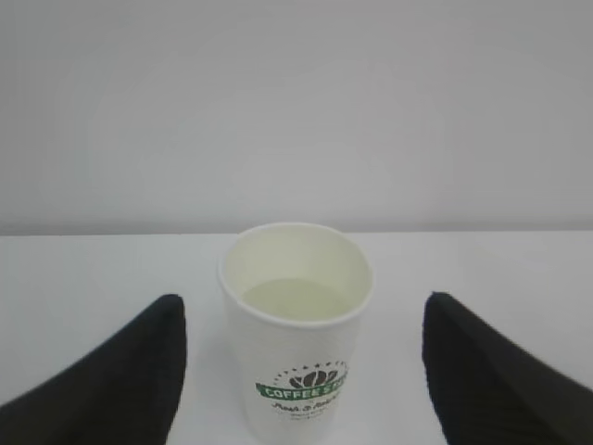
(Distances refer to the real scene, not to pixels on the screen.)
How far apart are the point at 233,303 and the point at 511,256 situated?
34.2 centimetres

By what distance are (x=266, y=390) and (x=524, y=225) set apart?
40.1cm

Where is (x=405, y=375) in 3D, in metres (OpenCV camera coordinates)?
(0.077, 0.118, 0.324)

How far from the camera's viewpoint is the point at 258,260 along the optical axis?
0.896ft

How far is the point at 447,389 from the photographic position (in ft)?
0.320

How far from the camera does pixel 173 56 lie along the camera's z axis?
38.3 centimetres

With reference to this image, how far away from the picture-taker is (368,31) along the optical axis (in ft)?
1.262

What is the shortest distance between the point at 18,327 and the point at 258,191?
0.234m

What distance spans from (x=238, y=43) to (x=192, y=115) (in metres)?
0.078

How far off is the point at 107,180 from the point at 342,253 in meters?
0.279

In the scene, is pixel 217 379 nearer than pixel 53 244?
Yes

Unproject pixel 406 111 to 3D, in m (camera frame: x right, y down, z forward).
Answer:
(0.103, -0.090, 0.429)

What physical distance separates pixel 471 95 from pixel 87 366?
420mm

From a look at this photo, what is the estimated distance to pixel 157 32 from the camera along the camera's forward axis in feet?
1.218

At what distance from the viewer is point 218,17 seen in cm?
36.8

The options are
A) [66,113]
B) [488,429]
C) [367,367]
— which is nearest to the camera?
[488,429]

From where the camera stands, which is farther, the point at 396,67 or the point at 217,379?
the point at 396,67

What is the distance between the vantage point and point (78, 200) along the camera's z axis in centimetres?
45.4

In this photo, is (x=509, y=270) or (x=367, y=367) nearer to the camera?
(x=367, y=367)

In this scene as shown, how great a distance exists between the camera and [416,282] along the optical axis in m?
0.415

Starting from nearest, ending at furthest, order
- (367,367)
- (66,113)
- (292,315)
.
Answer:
(292,315), (367,367), (66,113)

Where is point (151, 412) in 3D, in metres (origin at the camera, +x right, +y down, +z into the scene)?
(-0.028, 0.039, 0.088)

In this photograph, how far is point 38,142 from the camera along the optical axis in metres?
0.416
